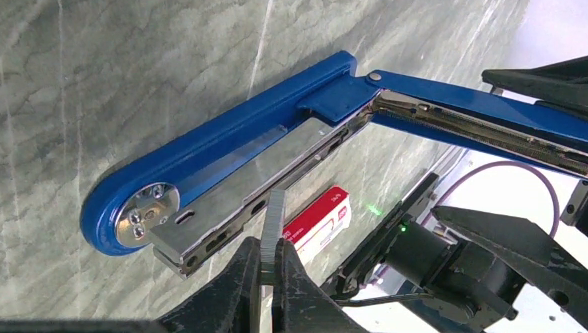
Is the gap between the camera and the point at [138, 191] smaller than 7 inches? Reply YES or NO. YES
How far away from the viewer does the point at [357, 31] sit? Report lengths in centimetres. 23.0
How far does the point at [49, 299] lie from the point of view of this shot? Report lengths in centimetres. 15.3
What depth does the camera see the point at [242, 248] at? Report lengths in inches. 5.0
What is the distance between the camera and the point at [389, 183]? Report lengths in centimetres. 43.0
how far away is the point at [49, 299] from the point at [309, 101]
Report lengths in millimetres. 135
